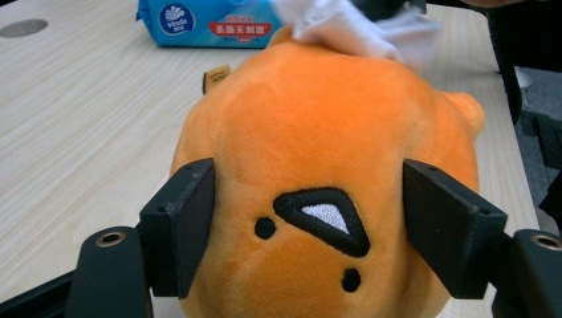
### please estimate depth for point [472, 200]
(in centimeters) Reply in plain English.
Close to 6.8 cm.

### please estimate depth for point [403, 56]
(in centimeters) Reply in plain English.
Close to 12.7 cm.

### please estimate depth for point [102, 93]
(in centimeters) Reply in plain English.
Close to 25.2 cm.

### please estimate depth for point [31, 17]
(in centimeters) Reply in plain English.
Close to 35.4 cm.

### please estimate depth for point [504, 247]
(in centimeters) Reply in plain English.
Close to 6.4 cm.

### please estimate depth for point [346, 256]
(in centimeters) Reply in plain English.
Close to 7.9 cm.

